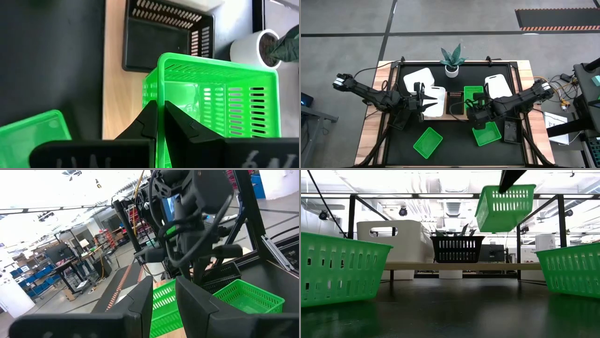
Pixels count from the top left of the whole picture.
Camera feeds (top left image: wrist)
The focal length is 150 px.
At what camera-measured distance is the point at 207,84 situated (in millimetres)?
194

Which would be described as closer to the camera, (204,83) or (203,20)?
(204,83)

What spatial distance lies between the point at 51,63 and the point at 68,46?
39 millimetres

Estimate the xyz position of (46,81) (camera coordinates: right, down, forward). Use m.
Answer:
(-0.170, -0.005, 0.252)

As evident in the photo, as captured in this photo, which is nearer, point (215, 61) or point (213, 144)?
point (213, 144)

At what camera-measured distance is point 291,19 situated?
0.513 meters

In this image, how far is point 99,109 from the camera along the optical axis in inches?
11.05

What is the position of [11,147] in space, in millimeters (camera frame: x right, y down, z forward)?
(-206, 95, 228)

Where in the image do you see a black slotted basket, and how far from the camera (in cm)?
[166, 37], 30.0 cm

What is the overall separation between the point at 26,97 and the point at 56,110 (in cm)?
8.1

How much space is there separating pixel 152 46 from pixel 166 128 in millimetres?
220

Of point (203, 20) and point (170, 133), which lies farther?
point (203, 20)

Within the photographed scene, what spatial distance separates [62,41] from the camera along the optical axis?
26.4cm

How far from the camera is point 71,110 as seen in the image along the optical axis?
0.264m

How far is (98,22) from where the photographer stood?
28.7cm

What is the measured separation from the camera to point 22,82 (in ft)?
0.787

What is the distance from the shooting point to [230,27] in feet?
1.363

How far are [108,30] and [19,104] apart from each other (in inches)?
7.18
